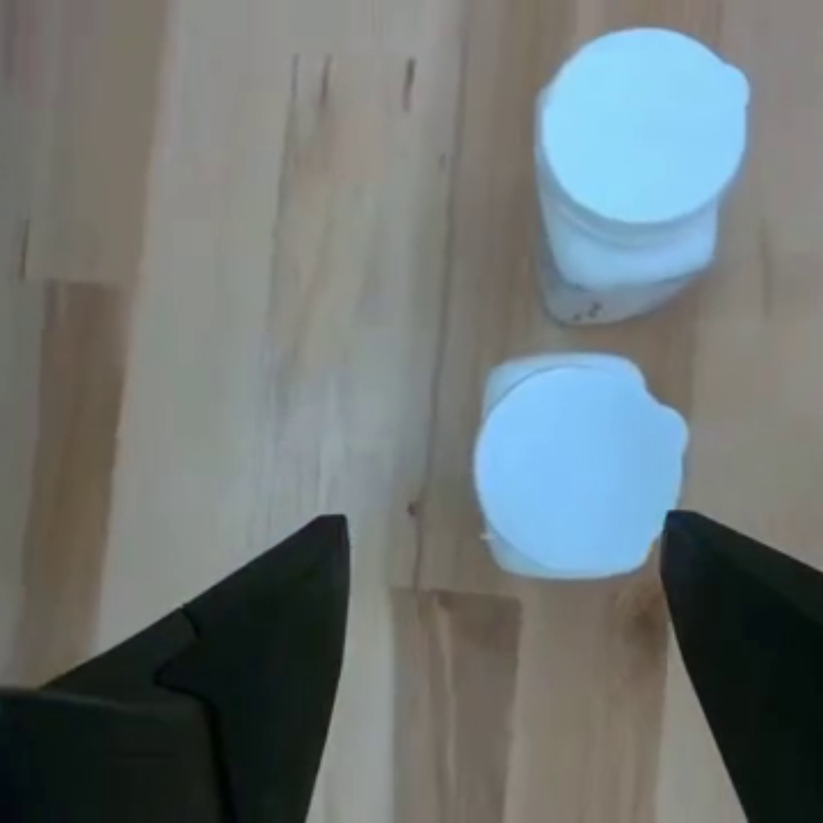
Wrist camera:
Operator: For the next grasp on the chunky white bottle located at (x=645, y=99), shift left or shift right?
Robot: Right.
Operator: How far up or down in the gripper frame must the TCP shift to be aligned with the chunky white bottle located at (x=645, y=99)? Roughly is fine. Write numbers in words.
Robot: Sixty-five millimetres up.
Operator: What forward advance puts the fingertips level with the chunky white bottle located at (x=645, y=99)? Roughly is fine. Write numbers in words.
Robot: Fifty-four millimetres.
